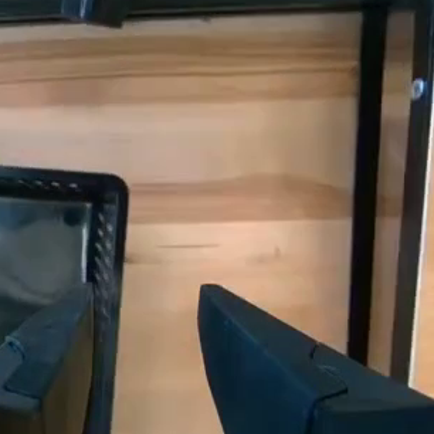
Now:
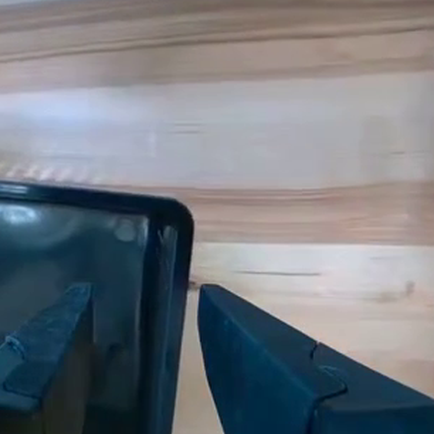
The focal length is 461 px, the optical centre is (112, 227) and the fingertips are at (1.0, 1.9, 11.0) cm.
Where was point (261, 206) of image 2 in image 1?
[169, 195]
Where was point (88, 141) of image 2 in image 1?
[38, 147]
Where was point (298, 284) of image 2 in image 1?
[201, 254]
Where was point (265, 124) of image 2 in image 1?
[171, 135]
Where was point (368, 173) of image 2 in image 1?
[244, 169]
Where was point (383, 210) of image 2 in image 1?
[254, 196]
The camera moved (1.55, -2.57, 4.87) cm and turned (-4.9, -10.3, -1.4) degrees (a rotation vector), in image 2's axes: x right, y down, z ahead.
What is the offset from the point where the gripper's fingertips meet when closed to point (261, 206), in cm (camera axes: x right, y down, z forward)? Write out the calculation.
Match in image 1: (169, 195)
Lens distortion: small
Corrected for the turn = (169, 195) rotated by (4.9, 10.3, 1.4) degrees = (258, 155)
Shift in y = 155 - 206 = -51 px
Pixels from centre = 155 - 227 = -72 px
Depth = (focal length * move down - pixels from centre * move ahead) / shift = (461 * (-2.57) - (-72) * 4.87) / (-51) = (-1184.77 - (-350.64)) / (-51) = -834.13 / (-51) = 16.4 cm
Right of the camera = (x - centre x) * depth / focal length = (261 - 112) * 16.4 / 461 = 5.3 cm
Down from the camera = (y - centre y) * depth / focal length = (206 - 227) * 16.4 / 461 = -0.7 cm
From the fingertips = (right, down, depth) - fingertips = (5.3, -0.7, 16.4) - (1.0, 1.9, 11.0) = (4.3, -2.6, 5.4) cm
Between the fingers? no
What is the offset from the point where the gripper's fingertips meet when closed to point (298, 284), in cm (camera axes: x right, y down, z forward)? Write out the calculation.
Match in image 1: (201, 254)
Lens distortion: small
Corrected for the turn = (201, 254) rotated by (4.9, 10.3, 1.4) degrees = (291, 218)
Shift in y = 218 - 284 = -66 px
Pixels from centre = 218 - 227 = -9 px
Depth = (focal length * move down - pixels from centre * move ahead) / shift = (461 * (-2.57) - (-9) * 4.87) / (-66) = (-1184.77 - (-43.83)) / (-66) = -1140.94 / (-66) = 17.3 cm
Right of the camera = (x - centre x) * depth / focal length = (298 - 112) * 17.3 / 461 = 7.0 cm
Down from the camera = (y - centre y) * depth / focal length = (284 - 227) * 17.3 / 461 = 2.1 cm
From the fingertips = (right, down, depth) - fingertips = (7.0, 2.1, 17.3) - (1.0, 1.9, 11.0) = (6.0, 0.2, 6.3) cm
Between the fingers? no
